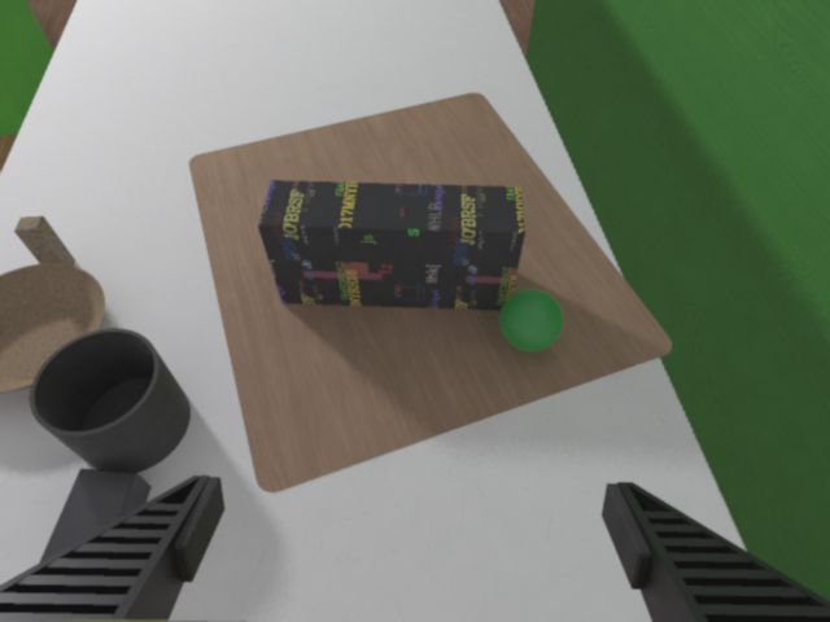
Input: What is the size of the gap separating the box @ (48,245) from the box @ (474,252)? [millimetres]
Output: 170
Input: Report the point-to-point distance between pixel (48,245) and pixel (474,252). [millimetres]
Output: 310
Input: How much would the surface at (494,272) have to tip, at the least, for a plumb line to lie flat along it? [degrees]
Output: 0
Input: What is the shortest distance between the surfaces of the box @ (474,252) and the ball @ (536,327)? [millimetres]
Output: 4
